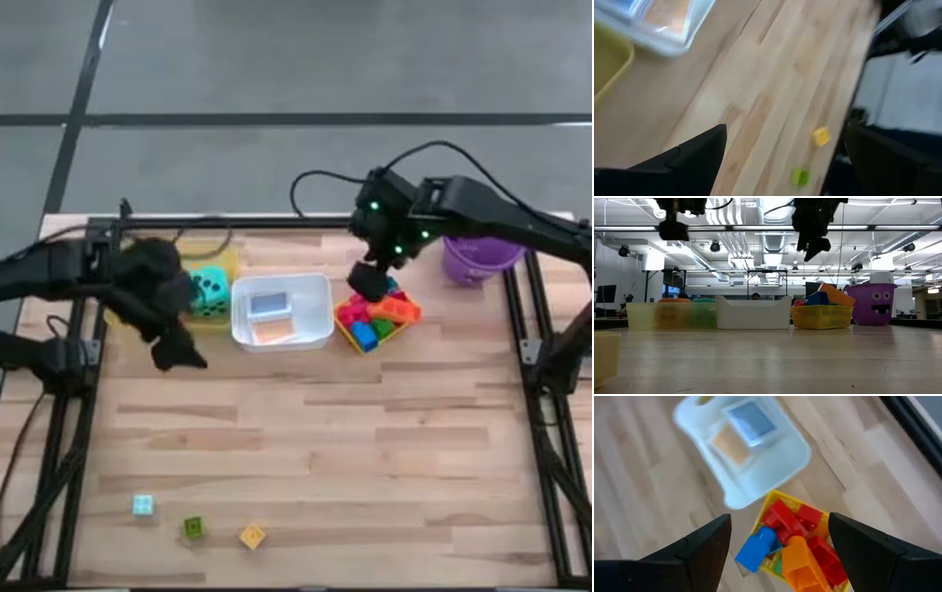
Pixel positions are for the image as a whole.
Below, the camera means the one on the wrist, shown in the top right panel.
lateral correction for the yellow cube at 821,136 ... Right by 11.1 cm
forward fingertip travel left to the yellow cube at 821,136 ... 26.4 cm
